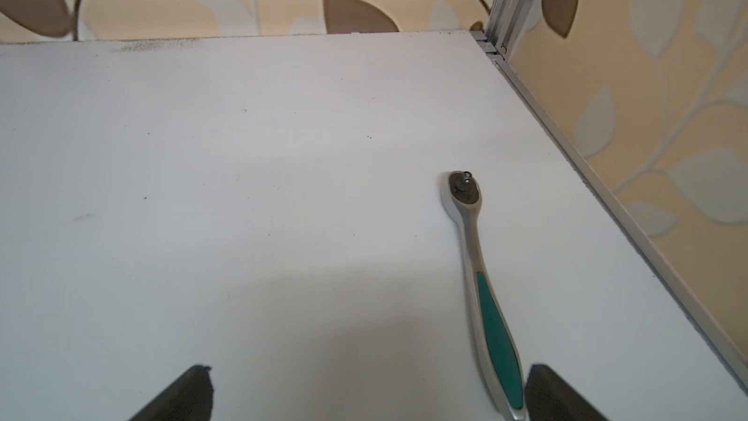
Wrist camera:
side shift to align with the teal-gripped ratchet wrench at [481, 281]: 0.080 m right
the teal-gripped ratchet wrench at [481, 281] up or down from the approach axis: down
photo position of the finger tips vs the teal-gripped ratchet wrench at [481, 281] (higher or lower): lower
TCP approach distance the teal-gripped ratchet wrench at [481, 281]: 0.115 m
